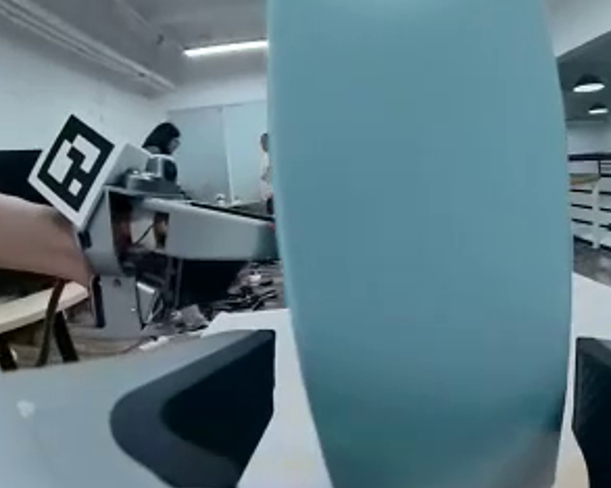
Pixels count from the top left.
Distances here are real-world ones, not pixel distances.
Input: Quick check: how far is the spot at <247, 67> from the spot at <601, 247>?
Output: 224.8in
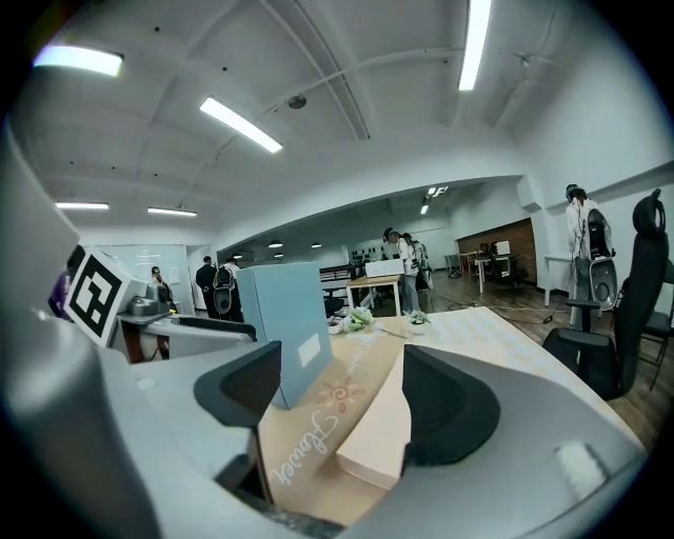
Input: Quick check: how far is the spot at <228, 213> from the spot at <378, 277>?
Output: 187.4in
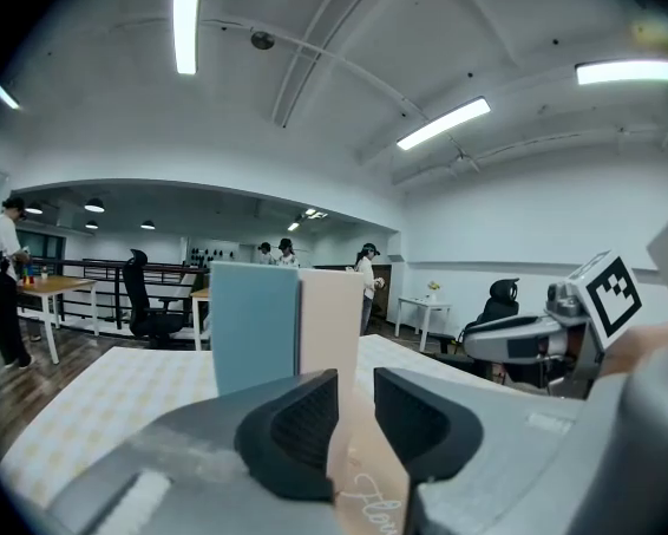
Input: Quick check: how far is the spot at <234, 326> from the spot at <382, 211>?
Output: 141.2in
